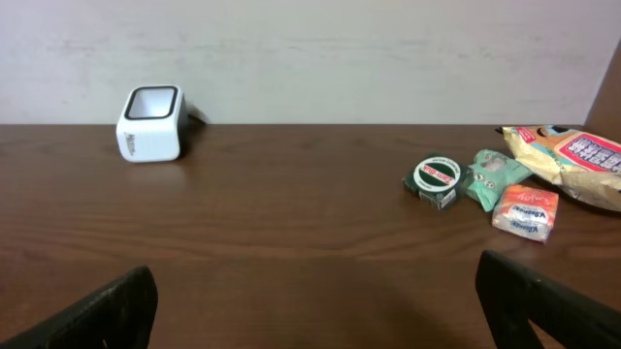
The scene depth at the point at (x=440, y=20) is 509 mm.
The range from the camera to the point at (x=484, y=243) is 338 mm.
The distance from the camera to the point at (x=268, y=52) minus the distance to the point at (x=172, y=192) comes out to 122 mm.
Given the point at (x=182, y=213) and the point at (x=294, y=121), the farther one from the lens is the point at (x=294, y=121).
Seen from the camera, the point at (x=414, y=64) lies at a depth of 545 mm.
